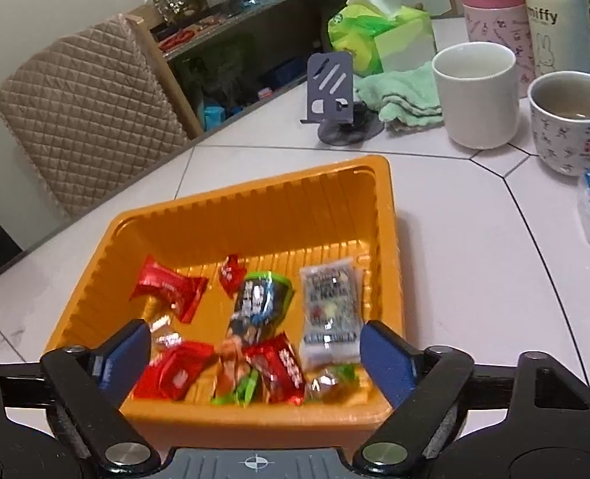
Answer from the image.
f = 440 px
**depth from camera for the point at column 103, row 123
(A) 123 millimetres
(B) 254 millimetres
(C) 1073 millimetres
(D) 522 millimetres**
C

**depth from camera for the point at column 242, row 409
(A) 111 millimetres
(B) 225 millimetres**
B

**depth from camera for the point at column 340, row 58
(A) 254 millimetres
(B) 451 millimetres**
B

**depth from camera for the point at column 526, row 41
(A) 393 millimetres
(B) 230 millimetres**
A

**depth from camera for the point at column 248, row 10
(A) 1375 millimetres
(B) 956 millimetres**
B

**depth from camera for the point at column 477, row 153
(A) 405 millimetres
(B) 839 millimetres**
A

